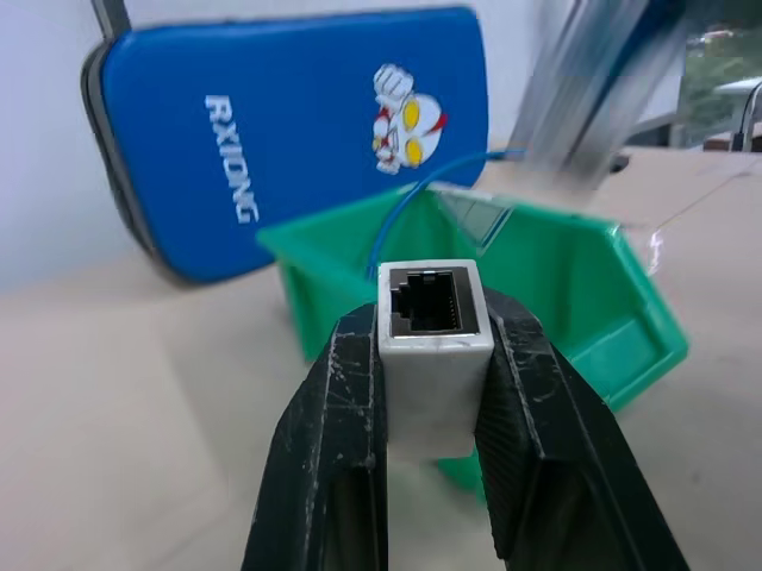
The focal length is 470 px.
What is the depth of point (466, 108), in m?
0.464
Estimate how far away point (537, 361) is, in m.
0.069
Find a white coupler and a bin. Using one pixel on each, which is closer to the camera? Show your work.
White coupler: at (432, 339), depth ≈ 7.3 cm
Bin: at (572, 297), depth ≈ 21.1 cm
Comparison: 7.3 < 21.1
Answer: white coupler
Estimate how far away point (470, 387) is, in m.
0.077
